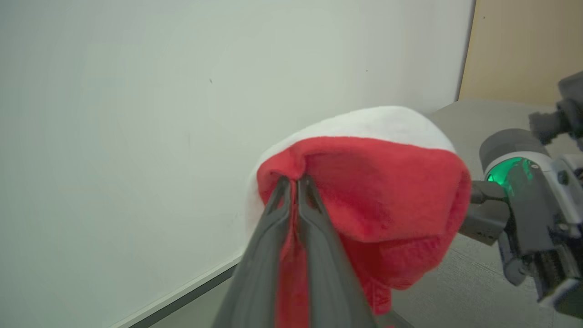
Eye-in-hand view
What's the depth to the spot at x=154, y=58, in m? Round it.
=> The depth is 0.43 metres.
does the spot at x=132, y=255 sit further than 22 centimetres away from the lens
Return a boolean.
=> true
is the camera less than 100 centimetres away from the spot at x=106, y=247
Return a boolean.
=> true
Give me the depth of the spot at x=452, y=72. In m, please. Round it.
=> Close to 1.23 metres.
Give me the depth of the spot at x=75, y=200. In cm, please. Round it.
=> Somewhere near 41 centimetres.
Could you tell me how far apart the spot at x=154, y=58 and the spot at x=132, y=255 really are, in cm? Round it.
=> Best guess: 45 centimetres.
